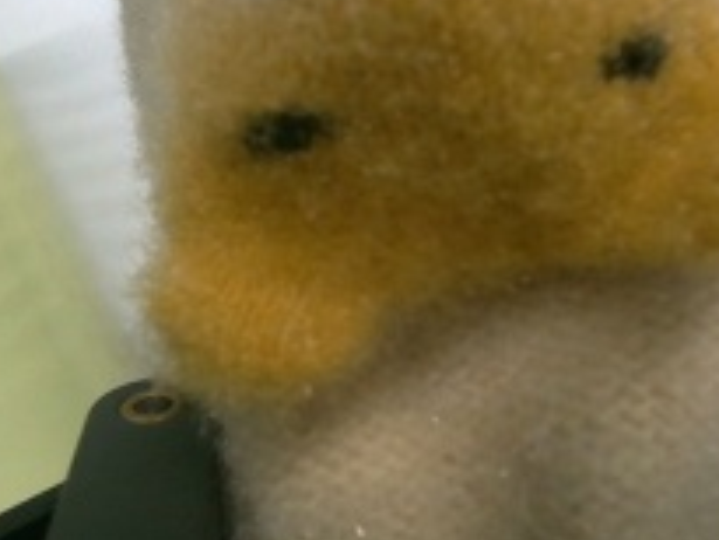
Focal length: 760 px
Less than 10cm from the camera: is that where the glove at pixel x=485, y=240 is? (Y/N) Y
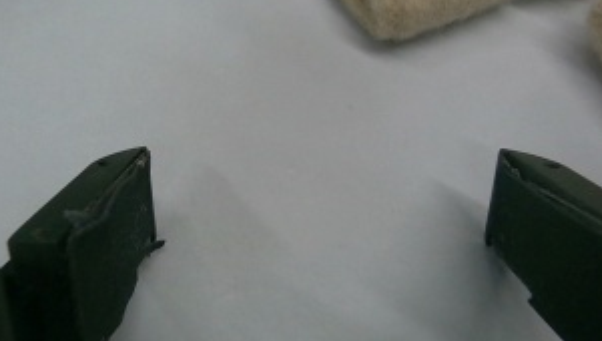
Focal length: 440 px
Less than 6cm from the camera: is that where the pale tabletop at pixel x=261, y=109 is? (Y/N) N
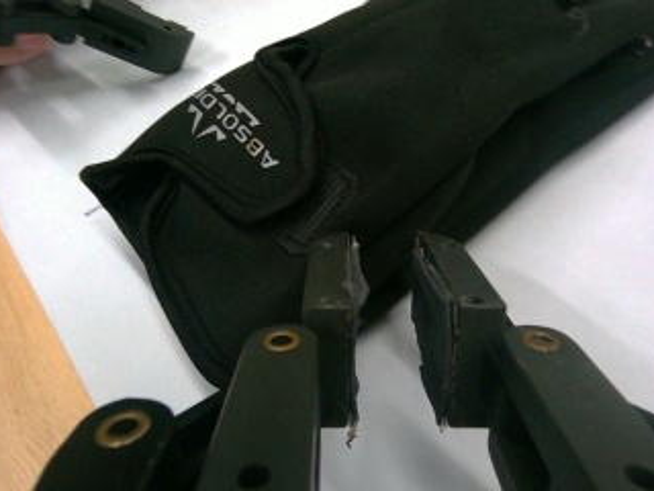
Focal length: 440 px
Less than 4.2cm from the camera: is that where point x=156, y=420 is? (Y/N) N
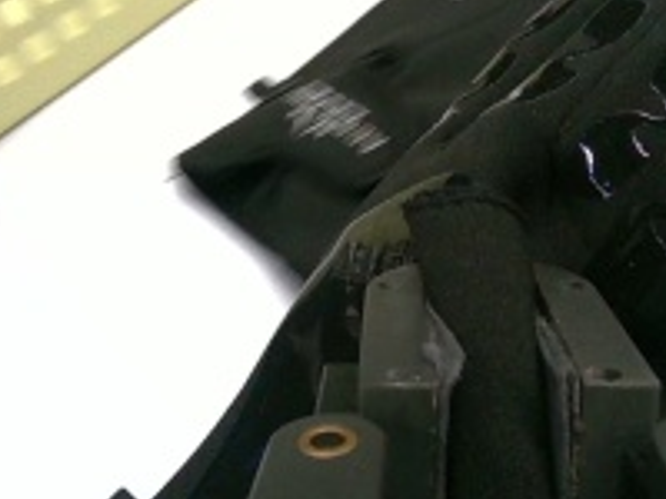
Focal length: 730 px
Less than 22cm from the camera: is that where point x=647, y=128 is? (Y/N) Y
